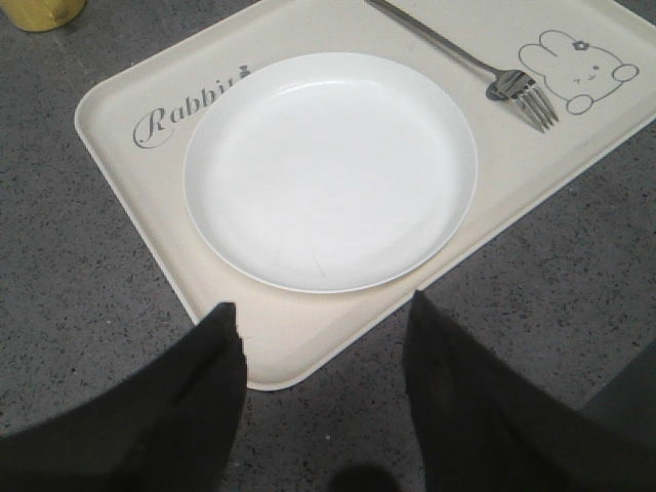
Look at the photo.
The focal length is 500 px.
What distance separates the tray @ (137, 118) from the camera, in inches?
About 14.5 inches
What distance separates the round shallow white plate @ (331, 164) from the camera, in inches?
About 13.1 inches
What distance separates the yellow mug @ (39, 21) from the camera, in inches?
About 16.4 inches
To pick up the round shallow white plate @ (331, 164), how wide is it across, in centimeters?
About 18.2 centimeters
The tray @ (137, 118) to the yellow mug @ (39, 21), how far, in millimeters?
About 144 millimeters
